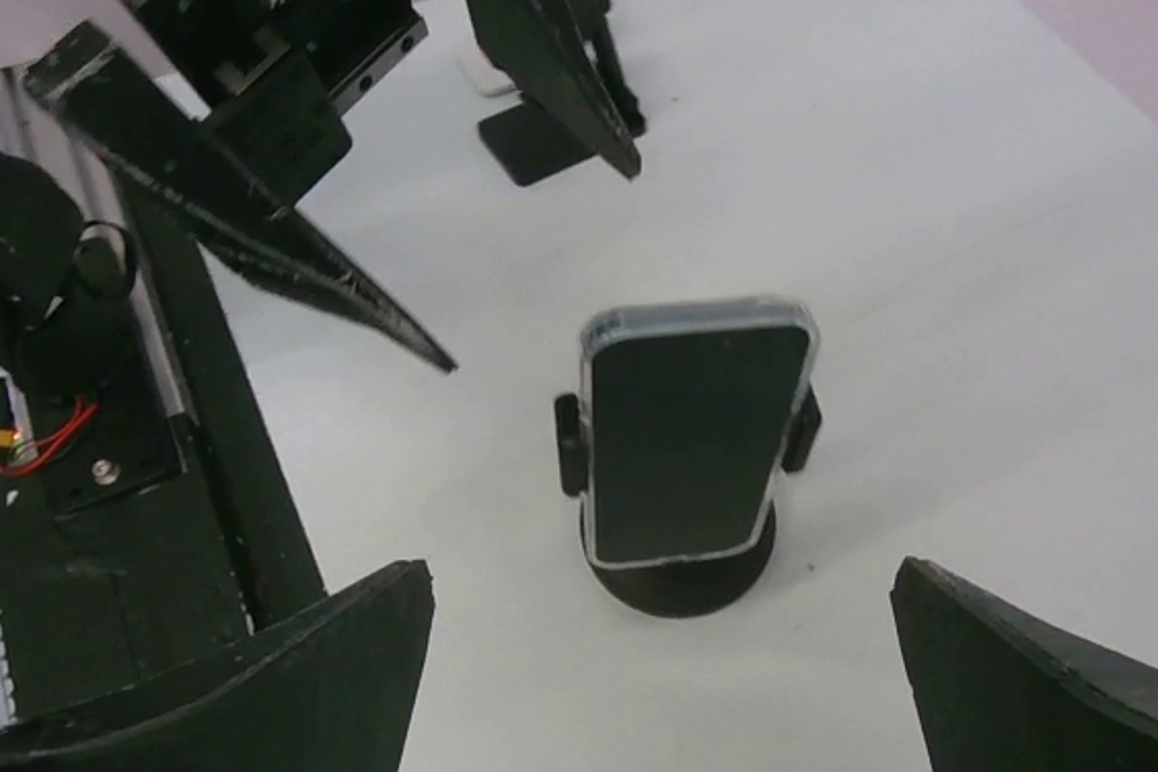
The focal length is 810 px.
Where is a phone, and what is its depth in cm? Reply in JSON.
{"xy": [692, 390], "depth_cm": 26.4}
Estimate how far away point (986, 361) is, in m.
0.527
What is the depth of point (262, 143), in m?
0.254
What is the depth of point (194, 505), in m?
0.461
